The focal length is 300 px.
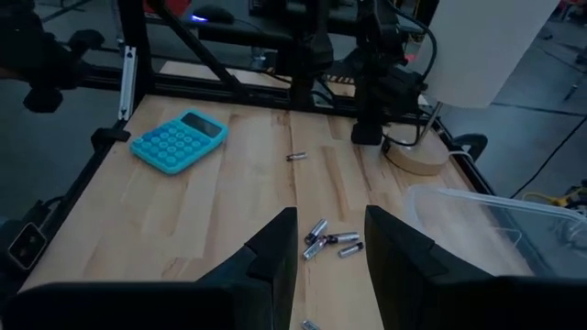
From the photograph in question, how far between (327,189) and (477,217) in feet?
0.95

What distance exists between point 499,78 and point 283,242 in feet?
1.86

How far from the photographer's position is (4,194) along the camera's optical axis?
1242mm

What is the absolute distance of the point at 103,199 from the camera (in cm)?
44.9

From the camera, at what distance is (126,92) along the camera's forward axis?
0.60 m

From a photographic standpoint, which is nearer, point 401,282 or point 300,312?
point 401,282

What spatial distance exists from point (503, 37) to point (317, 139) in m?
0.37

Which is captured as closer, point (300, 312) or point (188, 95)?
point (300, 312)

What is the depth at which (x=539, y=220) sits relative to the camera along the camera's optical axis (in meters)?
0.39

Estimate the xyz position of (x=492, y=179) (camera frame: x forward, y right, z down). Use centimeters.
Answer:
(215.4, 141.5, 9.2)

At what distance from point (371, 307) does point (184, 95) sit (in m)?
0.58

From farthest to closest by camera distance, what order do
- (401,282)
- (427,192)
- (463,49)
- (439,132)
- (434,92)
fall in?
(439,132) → (434,92) → (463,49) → (427,192) → (401,282)

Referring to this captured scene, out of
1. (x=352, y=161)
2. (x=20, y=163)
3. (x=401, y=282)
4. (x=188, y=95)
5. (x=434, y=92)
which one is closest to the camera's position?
(x=401, y=282)

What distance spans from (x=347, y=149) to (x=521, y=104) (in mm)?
3570

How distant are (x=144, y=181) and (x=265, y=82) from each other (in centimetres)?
43.6

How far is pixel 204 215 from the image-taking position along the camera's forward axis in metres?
0.46

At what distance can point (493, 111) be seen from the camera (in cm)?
306.4

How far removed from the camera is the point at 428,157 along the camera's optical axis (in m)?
0.63

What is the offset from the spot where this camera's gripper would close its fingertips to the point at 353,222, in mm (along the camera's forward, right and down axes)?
(392, 84, 75)

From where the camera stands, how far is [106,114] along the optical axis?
2.135 ft

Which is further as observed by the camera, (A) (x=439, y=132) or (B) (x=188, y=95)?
(A) (x=439, y=132)

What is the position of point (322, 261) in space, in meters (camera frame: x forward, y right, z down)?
(0.435, 0.037, 0.139)

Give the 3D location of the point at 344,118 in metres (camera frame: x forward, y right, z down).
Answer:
(0.748, 0.118, -0.120)

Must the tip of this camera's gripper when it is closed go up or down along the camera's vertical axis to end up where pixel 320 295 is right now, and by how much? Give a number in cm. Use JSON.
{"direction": "down", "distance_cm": 15.3}

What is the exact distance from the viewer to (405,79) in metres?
0.53

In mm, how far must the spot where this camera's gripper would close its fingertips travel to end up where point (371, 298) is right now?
349

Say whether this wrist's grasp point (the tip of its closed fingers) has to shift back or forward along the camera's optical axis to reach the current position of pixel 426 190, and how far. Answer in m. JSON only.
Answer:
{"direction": "forward", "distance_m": 0.255}
